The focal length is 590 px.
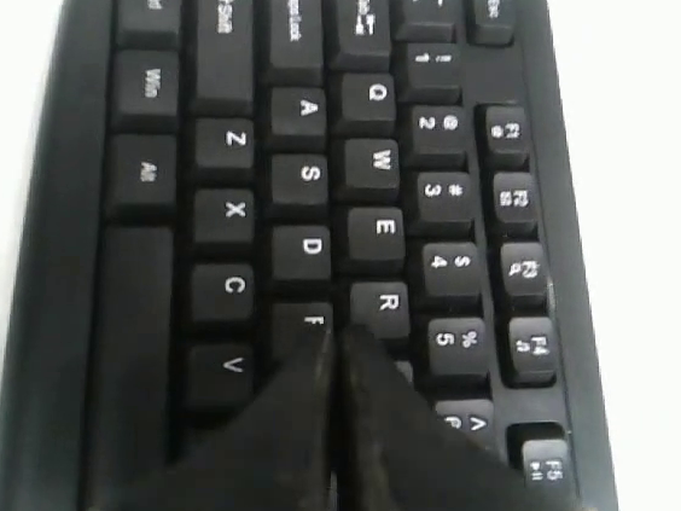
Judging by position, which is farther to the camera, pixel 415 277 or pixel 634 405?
pixel 634 405

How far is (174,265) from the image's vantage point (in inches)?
5.68

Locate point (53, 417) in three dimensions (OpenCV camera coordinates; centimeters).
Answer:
(-6.4, 3.6, 13.5)

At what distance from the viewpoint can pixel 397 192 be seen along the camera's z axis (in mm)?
155

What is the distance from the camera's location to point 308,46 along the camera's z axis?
16.0cm

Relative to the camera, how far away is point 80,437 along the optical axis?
13.4cm

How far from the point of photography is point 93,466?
133 mm

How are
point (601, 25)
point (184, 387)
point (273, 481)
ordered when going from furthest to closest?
point (601, 25)
point (184, 387)
point (273, 481)

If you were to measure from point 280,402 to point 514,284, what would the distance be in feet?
0.286

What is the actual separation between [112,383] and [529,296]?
10.2cm

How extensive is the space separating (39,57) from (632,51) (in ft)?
0.619

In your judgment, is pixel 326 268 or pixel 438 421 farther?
pixel 326 268

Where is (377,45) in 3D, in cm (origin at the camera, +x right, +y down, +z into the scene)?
(1.0, -5.8, 16.3)

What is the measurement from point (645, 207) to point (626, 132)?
0.084ft

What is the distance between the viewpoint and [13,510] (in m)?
0.132

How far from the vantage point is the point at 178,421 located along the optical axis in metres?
0.137

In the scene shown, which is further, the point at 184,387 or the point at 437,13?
the point at 437,13

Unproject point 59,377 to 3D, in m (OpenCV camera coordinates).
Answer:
(-0.064, 0.028, 0.137)

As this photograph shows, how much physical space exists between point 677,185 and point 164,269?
0.161 m

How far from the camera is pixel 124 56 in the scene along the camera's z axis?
154 millimetres

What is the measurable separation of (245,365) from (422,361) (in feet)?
0.139

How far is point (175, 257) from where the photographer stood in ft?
0.474

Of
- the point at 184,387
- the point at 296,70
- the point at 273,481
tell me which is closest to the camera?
the point at 273,481
